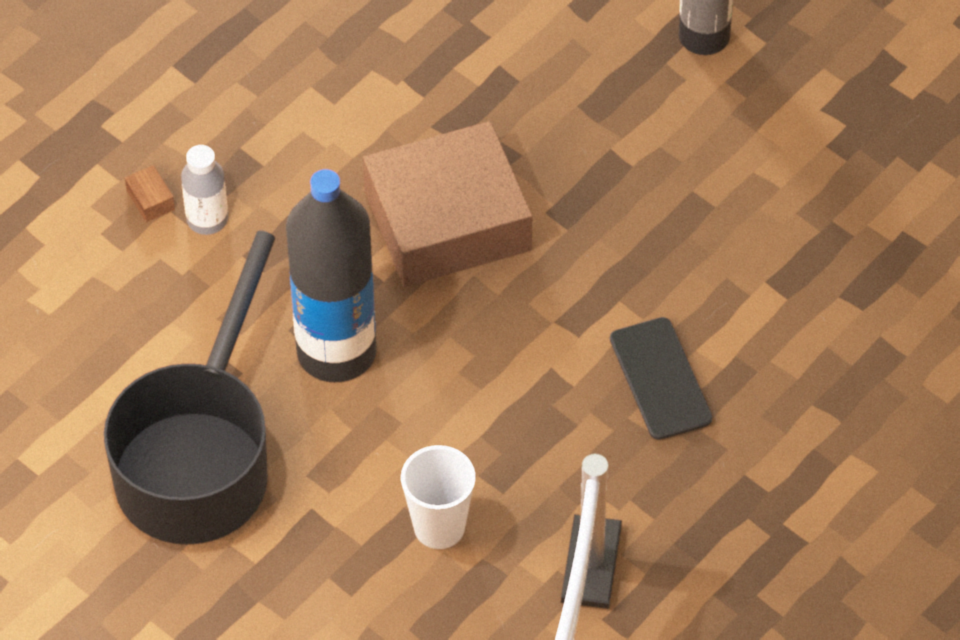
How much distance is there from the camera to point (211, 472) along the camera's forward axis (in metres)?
4.023

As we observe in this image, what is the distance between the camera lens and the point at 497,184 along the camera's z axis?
415.8 cm

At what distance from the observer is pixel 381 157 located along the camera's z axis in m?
4.179

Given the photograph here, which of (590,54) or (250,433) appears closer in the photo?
(250,433)

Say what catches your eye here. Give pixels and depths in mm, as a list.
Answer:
- cup (438,494): 3982 mm

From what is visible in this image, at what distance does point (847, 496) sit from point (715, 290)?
0.977ft

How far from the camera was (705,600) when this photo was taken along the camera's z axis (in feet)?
12.912

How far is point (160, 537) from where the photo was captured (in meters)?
3.975

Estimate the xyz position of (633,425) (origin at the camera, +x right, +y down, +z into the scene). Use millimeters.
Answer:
(166, 114, 4058)

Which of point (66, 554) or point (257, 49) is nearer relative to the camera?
point (66, 554)

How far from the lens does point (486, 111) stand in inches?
169.22

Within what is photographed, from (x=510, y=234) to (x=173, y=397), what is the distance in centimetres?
41.9

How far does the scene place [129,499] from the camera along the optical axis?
3.944 metres

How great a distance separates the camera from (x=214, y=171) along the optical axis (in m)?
4.133

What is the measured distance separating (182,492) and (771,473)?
63.0cm

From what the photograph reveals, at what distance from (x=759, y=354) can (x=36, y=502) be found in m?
0.801

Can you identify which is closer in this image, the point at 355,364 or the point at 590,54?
the point at 355,364

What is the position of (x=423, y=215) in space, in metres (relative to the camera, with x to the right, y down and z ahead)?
(-0.062, -0.115, 4.134)
